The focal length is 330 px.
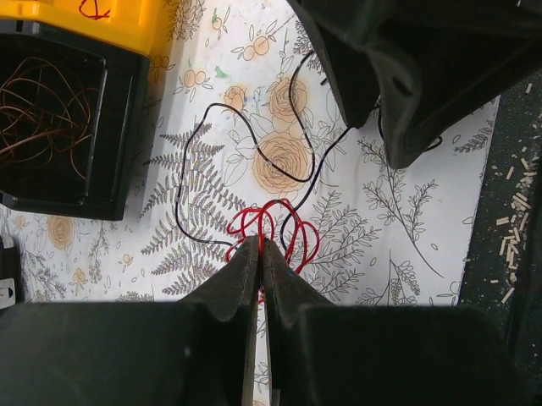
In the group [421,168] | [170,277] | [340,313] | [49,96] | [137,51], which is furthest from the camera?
[49,96]

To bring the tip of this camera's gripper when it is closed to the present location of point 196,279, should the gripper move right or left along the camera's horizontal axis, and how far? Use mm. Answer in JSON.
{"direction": "left", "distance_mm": 49}

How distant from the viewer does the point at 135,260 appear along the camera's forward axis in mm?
276

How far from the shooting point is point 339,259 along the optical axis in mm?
201

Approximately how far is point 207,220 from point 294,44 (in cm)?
13.3

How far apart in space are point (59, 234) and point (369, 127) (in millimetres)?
299

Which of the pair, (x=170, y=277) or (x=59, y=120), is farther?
(x=59, y=120)

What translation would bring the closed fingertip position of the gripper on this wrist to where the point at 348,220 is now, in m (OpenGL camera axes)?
(0.051, 0.009, -0.049)

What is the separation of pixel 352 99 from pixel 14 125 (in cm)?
29.0

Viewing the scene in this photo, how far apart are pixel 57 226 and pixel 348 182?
0.28 m

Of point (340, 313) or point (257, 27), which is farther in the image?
point (257, 27)

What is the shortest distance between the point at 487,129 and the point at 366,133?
60 millimetres

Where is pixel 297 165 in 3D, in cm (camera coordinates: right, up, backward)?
(2.1, 2.6, -21.1)

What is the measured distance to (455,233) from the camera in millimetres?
173

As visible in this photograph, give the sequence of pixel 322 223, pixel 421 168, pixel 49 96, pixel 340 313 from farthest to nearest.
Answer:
pixel 49 96
pixel 322 223
pixel 421 168
pixel 340 313

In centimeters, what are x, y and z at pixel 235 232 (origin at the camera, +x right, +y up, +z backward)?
(-2.0, -1.8, -23.2)

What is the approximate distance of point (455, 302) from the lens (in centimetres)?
17.4

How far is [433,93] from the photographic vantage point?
0.392 ft

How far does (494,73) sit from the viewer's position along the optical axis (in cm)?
11.9

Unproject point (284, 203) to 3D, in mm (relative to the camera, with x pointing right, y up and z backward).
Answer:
(13, 2, -213)

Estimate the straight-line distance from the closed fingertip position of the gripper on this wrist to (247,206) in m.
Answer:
0.08

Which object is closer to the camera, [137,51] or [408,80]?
[408,80]

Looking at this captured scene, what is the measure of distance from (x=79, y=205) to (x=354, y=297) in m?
0.19

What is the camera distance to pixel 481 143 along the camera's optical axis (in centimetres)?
16.7

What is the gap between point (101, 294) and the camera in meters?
0.30

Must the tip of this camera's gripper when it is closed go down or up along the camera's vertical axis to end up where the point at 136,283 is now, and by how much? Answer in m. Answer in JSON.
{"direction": "down", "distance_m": 0.047}

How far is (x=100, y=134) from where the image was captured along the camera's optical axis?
22.8 cm
